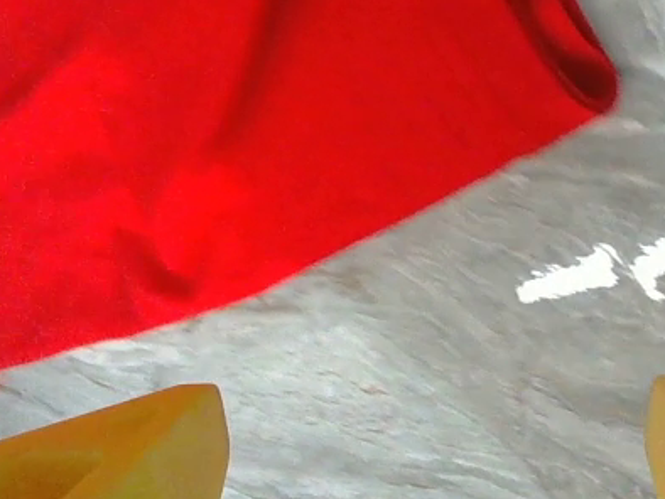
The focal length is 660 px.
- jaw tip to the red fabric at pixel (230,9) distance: 4.9 inches
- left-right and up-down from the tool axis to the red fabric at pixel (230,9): 2.1 inches left / 1.4 inches up
